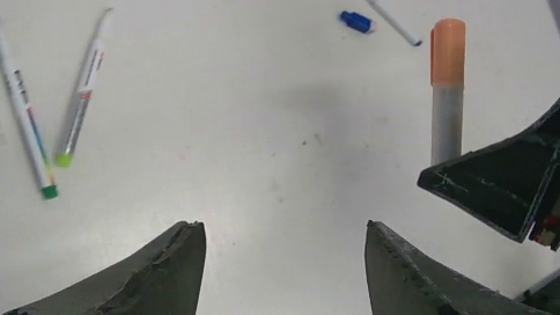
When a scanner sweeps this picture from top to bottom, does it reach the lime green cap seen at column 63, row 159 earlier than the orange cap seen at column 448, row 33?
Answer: no
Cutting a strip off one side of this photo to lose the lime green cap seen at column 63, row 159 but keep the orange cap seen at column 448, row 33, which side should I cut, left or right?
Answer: left
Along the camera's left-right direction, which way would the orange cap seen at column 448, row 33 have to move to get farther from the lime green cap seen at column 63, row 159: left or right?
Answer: right
